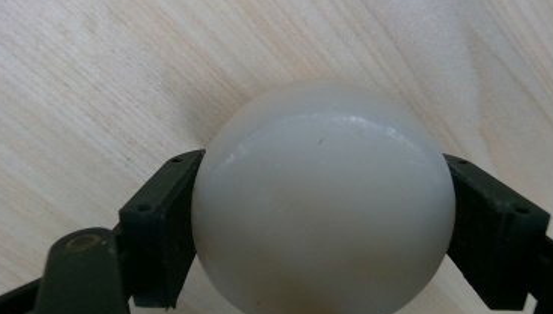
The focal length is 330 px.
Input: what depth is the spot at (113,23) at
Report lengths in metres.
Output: approximately 0.103 metres
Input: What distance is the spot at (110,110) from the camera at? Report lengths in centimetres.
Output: approximately 11.2 centimetres
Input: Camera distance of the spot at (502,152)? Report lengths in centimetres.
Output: approximately 12.2 centimetres
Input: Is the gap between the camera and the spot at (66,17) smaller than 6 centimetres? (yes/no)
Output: no
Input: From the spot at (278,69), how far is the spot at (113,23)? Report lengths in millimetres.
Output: approximately 54 millimetres
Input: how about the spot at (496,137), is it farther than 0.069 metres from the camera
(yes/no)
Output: yes
